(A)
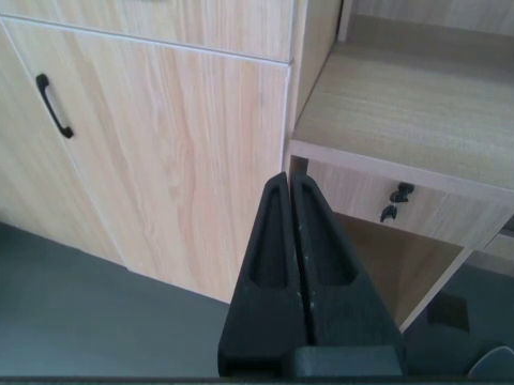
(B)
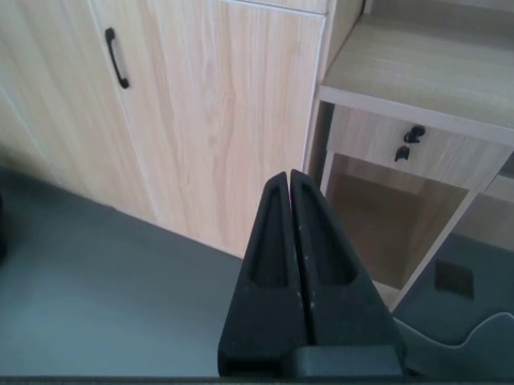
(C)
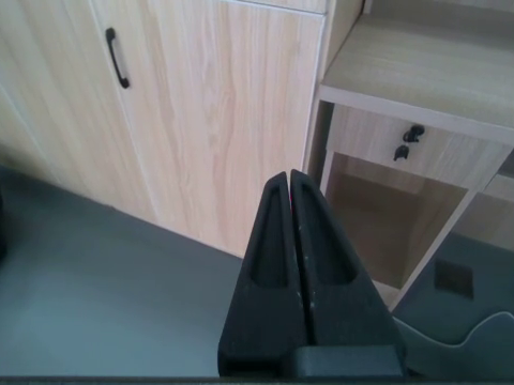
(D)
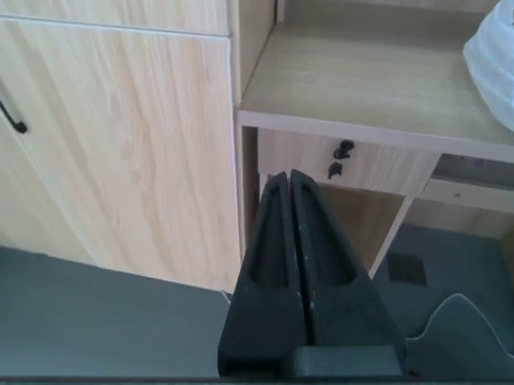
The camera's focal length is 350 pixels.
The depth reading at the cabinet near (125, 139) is 556 millimetres.
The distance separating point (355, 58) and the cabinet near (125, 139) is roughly 384 millimetres.
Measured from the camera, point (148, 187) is 634 millimetres away.
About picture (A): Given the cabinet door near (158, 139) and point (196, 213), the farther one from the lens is point (196, 213).
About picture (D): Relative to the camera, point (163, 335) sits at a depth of 863 millimetres.
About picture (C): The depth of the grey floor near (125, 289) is 944 millimetres.
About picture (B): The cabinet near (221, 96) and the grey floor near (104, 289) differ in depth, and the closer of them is the cabinet.
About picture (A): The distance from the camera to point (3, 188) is 838 millimetres.
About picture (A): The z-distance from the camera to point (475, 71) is 559 millimetres.
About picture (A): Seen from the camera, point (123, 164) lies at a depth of 590 millimetres.
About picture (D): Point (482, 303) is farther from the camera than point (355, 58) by 363 millimetres.
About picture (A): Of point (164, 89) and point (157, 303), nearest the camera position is point (164, 89).
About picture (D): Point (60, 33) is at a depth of 446 millimetres.
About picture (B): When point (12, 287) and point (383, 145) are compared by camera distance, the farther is point (12, 287).
